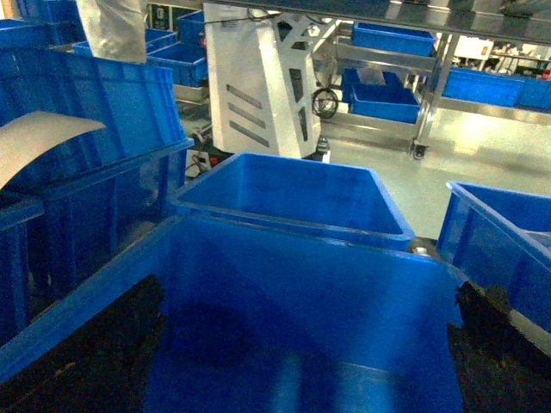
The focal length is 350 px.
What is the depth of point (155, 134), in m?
0.684
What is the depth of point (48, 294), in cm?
45.5
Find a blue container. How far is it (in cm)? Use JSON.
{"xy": [316, 198], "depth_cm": 81.7}
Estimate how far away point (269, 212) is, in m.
0.832
